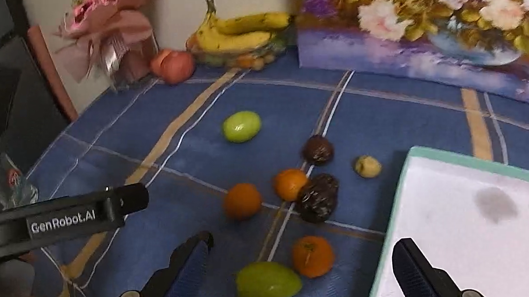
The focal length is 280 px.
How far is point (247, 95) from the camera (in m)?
0.439
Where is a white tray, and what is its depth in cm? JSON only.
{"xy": [522, 237], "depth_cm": 20.7}
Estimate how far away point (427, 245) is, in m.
0.227
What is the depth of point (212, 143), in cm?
36.7
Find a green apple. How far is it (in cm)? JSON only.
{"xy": [240, 126], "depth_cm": 34.3}
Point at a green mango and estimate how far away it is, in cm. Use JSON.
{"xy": [263, 283], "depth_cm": 19.8}
